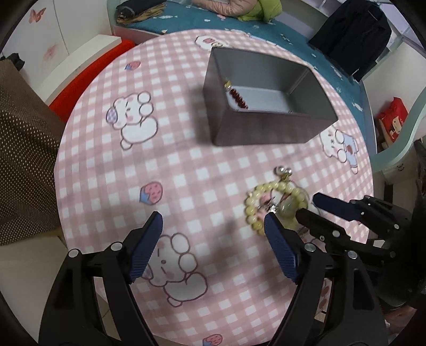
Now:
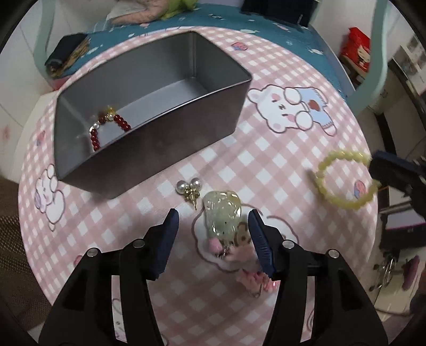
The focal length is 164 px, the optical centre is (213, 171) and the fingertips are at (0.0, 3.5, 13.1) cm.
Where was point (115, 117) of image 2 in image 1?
[232, 90]
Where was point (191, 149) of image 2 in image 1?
[281, 140]
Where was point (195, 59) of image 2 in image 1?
[297, 84]
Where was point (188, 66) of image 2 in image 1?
[290, 86]
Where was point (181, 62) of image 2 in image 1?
[286, 80]
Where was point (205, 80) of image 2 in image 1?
[294, 99]
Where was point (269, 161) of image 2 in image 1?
[319, 170]
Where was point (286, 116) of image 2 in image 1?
[333, 148]
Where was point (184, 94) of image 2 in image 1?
[281, 103]
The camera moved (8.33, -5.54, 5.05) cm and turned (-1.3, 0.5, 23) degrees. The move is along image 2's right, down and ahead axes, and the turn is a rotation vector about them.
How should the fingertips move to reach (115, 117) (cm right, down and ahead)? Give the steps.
In image 1: (232, 90)
Lens distortion: too large to triangulate
Depth by eye ≈ 14.5 cm
Right of the camera ≈ -10.4 cm
Down from the camera ≈ -5.7 cm
From the fingertips = (right, down, depth) − fingertips = (-10.4, -5.7, 14.5) − (0.0, 3.5, 13.1) = (-10.4, -9.2, 1.4) cm
If I closed now, would that point be between the fingertips? no
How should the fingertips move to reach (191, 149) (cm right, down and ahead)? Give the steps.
In image 1: (281, 140)
Lens distortion: too large to triangulate
Depth by eye ≈ 13.6 cm
Right of the camera = (x − centre x) × depth / focal length = (191 − 213) × 13.6 / 164 = -1.8 cm
Down from the camera = (y − centre y) × depth / focal length = (149 − 171) × 13.6 / 164 = -1.8 cm
From the fingertips = (right, down, depth) − fingertips = (-1.8, -1.8, 13.6) − (0.0, 3.5, 13.1) = (-1.8, -5.3, 0.5) cm
If I closed now, would that point be between the fingertips? no
